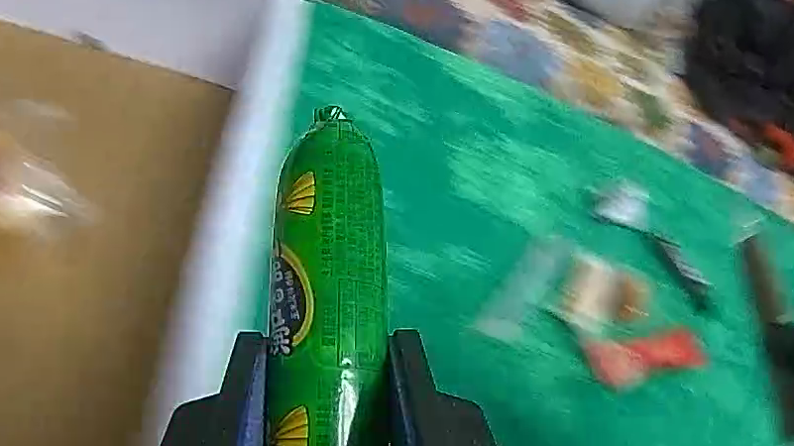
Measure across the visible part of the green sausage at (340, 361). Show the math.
Real size ≈ 2.1 cm
Edges: (268, 360), (385, 363)
Size in pixels = √((385 - 268)² + (363 - 360)²) = 117 px
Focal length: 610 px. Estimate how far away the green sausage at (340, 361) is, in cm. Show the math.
Distance from the camera = focal length × real size / size in pixels = 610 × 2.1 / 117 = 10.9 cm
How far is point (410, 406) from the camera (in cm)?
9.1
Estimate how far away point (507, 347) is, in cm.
40.6
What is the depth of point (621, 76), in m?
1.12
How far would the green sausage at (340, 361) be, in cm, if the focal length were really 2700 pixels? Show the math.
Distance from the camera = focal length × real size / size in pixels = 2700 × 2.1 / 117 = 48.5 cm
